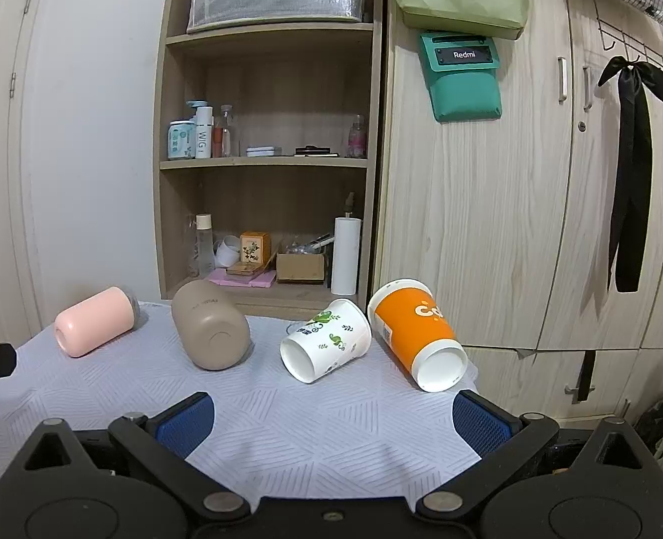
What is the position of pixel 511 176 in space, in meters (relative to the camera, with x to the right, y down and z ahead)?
(0.350, -0.189, 0.652)

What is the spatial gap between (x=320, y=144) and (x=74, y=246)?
1015 millimetres

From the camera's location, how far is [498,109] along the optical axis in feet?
1.981

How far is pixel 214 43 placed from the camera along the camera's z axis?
72.2cm

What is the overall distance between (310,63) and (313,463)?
3.241ft

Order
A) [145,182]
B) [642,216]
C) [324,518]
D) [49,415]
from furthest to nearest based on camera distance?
[145,182], [642,216], [49,415], [324,518]

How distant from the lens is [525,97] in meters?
0.606

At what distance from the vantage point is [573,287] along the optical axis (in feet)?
2.300

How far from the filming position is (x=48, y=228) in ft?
3.848

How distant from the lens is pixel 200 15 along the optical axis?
25.29 inches

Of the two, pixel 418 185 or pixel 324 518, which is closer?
pixel 324 518

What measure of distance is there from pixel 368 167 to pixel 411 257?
0.201 m

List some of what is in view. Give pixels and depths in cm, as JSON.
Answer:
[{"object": "taupe cup", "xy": [209, 331], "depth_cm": 35.8}, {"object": "pink cup", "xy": [96, 326], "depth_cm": 38.6}, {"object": "wardrobe", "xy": [510, 190], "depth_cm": 65.9}, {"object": "orange cup", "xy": [415, 331], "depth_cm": 38.1}]

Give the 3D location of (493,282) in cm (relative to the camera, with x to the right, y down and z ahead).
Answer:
(33.3, 2.2, 71.2)

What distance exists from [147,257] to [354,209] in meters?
0.741

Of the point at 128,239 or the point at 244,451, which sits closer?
the point at 244,451

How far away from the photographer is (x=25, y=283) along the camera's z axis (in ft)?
3.794

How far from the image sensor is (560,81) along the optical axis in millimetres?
582
